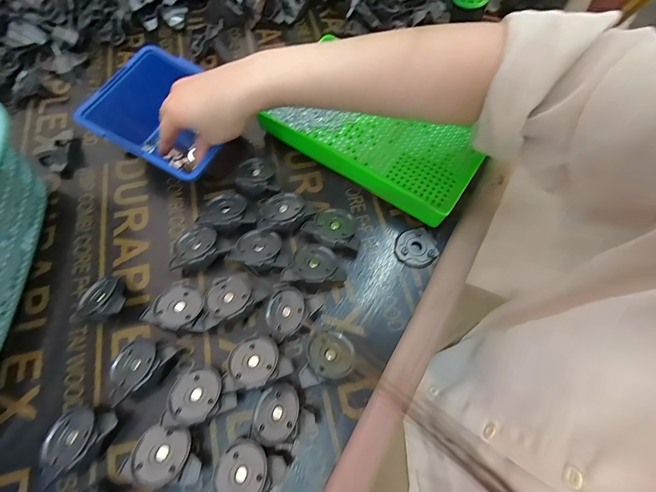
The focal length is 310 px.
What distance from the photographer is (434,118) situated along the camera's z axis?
26.4 centimetres

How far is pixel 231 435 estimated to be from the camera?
256mm

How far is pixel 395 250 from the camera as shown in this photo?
0.316m

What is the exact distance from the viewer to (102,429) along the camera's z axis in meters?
0.243

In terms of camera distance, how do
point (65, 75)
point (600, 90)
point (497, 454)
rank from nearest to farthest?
point (600, 90), point (497, 454), point (65, 75)

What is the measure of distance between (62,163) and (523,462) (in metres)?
0.542

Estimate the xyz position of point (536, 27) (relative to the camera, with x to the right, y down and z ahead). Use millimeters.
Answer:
(145, -152, 213)

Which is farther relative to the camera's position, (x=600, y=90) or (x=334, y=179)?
(x=334, y=179)

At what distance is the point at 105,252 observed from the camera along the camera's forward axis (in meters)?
0.321

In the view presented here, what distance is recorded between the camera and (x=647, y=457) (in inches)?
6.54

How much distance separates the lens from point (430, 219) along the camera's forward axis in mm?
308

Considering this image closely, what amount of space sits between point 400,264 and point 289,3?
0.422m

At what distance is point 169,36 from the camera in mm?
448

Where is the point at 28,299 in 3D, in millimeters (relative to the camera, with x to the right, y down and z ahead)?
(-295, 53, 302)

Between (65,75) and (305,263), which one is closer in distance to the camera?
(305,263)

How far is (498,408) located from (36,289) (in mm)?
462

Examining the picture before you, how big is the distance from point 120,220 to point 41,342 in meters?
0.147

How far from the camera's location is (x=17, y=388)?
10.80 inches

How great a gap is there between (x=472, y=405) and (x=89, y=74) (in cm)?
63.7

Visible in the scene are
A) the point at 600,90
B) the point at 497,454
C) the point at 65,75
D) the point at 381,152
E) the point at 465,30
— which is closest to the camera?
the point at 600,90

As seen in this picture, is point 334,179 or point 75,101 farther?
point 75,101

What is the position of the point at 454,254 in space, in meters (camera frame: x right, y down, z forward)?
(0.129, 0.009, 0.312)

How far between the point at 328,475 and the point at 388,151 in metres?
0.318
